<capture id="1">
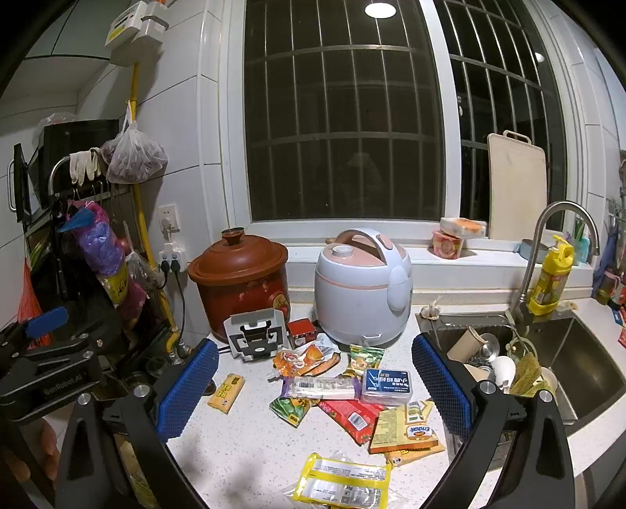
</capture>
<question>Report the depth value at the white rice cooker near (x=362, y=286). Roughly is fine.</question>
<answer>0.41 m</answer>
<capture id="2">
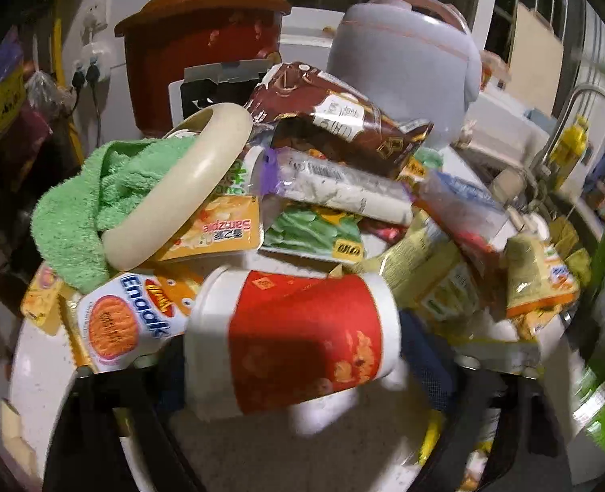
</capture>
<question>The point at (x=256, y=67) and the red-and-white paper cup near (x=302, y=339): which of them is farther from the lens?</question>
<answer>the point at (x=256, y=67)</answer>
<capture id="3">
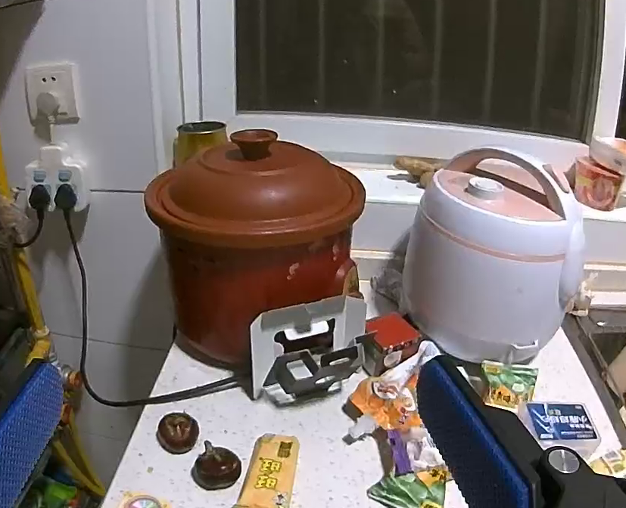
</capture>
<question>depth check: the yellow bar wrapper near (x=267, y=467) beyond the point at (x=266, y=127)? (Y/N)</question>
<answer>N</answer>
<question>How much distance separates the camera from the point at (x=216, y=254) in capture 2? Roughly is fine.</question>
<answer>0.12 m</answer>
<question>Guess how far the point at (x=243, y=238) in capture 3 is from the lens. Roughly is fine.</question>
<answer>0.40 m</answer>
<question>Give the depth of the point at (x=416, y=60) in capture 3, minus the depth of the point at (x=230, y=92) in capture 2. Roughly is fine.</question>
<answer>0.56 m</answer>
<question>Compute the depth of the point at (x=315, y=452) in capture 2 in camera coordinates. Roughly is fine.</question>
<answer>0.09 m</answer>
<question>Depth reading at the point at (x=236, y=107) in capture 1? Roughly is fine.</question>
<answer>0.59 m</answer>
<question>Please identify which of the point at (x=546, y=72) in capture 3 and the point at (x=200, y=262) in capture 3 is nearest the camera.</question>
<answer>the point at (x=200, y=262) in capture 3</answer>
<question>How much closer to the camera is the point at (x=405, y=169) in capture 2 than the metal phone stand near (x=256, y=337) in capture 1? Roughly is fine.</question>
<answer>0.19 m</answer>
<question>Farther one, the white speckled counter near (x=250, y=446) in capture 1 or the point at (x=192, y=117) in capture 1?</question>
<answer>the point at (x=192, y=117) in capture 1</answer>
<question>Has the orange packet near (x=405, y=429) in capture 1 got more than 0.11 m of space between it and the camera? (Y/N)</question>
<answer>Y</answer>
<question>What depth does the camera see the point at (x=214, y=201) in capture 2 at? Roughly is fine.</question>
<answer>0.13 m</answer>
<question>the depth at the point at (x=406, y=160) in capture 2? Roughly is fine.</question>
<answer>0.20 m</answer>
